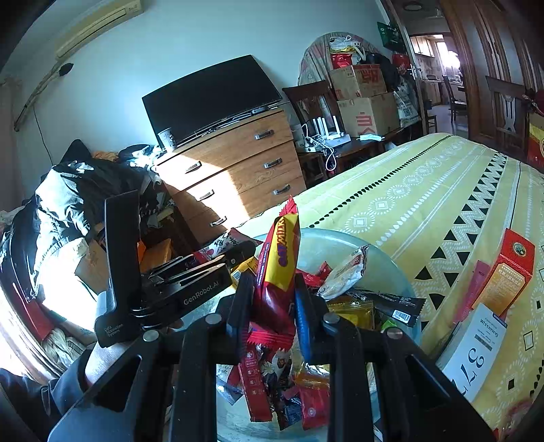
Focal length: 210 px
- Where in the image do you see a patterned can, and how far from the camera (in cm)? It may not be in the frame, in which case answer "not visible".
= not visible
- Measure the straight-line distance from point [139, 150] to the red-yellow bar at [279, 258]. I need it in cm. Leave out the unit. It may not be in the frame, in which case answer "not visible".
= 135.4
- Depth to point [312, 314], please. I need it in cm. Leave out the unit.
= 8.0
